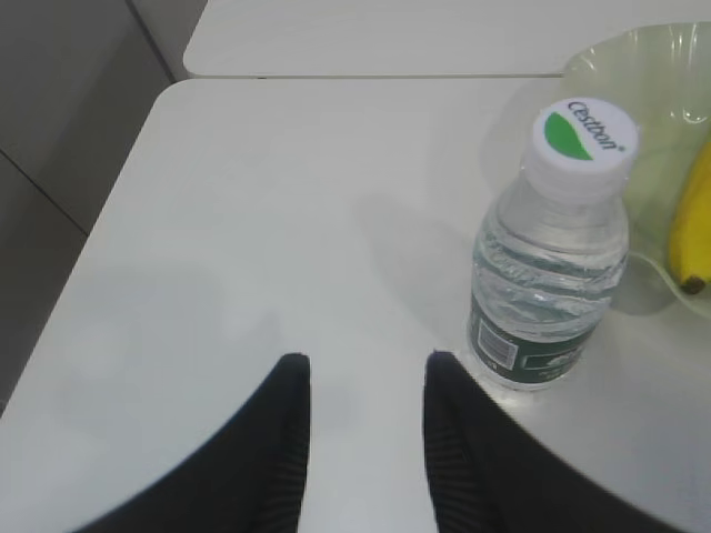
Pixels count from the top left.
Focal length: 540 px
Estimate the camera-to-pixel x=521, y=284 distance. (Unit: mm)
213 millimeters

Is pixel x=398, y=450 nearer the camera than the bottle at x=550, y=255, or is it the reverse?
the bottle at x=550, y=255

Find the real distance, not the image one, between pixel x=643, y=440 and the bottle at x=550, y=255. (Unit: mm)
146 millimeters

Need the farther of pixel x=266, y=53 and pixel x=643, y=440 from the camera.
pixel x=266, y=53

